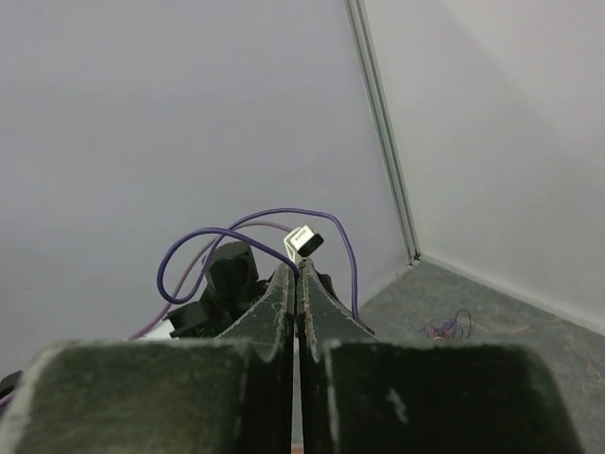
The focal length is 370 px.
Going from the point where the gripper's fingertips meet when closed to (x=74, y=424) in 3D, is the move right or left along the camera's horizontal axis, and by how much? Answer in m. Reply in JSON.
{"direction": "left", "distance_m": 0.016}

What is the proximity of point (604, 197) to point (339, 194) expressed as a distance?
536 mm

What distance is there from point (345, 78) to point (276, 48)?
189 mm

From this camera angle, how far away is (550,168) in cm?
65.7

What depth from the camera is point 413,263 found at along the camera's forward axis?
1102mm

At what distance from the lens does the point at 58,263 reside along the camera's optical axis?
68.1 centimetres

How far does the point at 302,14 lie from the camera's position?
0.789 metres

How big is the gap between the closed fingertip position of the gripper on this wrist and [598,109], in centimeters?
63.9

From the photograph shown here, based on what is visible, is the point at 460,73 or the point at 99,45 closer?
the point at 99,45

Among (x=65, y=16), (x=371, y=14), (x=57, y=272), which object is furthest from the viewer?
(x=371, y=14)

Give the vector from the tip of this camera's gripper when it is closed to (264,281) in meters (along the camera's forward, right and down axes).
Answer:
(0.392, -0.051, 0.060)

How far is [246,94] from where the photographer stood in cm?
77.5

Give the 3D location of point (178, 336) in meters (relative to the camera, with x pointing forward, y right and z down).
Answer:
(0.478, -0.159, 0.141)

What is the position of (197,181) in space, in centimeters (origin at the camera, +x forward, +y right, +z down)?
(77.0, -21.6, -9.7)

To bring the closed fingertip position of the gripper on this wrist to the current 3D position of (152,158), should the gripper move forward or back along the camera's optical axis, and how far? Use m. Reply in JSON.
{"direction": "forward", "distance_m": 0.567}

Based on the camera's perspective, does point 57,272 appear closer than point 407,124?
Yes

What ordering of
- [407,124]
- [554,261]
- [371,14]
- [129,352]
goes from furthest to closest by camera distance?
[407,124] → [371,14] → [554,261] → [129,352]

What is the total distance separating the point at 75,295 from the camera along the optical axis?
0.709 metres

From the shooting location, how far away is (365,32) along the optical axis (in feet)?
2.815

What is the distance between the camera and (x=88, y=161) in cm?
66.4

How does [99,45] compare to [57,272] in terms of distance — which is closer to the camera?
[99,45]

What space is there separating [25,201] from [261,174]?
1.457 ft

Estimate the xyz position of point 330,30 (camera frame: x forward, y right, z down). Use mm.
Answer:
(830, 67, -445)

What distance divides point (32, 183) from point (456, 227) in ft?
2.996

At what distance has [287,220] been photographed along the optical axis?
0.903 m

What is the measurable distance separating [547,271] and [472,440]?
895 mm

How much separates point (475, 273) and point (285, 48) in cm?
71.4
